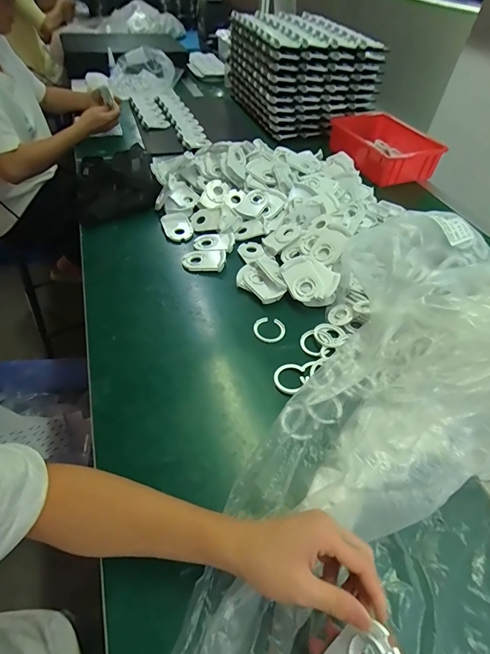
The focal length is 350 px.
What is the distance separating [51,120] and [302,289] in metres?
1.313

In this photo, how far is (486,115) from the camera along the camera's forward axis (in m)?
1.399

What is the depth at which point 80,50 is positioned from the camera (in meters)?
1.384

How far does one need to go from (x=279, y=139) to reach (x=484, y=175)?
3.368ft

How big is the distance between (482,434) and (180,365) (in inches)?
15.35

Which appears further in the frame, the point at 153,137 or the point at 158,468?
the point at 153,137

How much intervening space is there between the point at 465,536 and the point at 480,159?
1678mm

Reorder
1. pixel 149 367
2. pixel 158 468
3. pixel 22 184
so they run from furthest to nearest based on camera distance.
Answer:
pixel 22 184, pixel 149 367, pixel 158 468

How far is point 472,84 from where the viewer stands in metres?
1.324

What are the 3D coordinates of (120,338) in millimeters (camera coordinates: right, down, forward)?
(-196, 18, 553)

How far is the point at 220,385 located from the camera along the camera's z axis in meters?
0.506

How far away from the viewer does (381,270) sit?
0.570m

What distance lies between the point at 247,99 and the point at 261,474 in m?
1.328

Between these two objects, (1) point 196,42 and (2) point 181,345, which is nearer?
(2) point 181,345

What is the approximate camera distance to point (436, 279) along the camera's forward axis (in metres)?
0.454

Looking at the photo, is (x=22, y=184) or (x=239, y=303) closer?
(x=239, y=303)

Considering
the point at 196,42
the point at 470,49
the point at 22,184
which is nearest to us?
the point at 22,184

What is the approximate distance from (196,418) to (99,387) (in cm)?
14.7

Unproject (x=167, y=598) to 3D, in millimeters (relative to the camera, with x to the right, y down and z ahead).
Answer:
(-76, 268, 346)

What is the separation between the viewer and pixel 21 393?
48.88 inches

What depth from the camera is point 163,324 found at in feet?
1.893

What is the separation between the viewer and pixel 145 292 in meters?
0.622

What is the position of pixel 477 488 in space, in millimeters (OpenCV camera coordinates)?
(285, 198, 431)
